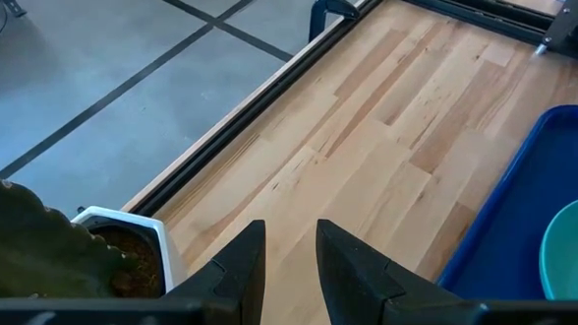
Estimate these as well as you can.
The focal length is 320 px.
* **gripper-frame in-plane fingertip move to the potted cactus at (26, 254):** 14.3cm left / 4.3cm down
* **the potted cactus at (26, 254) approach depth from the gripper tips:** 5.3cm
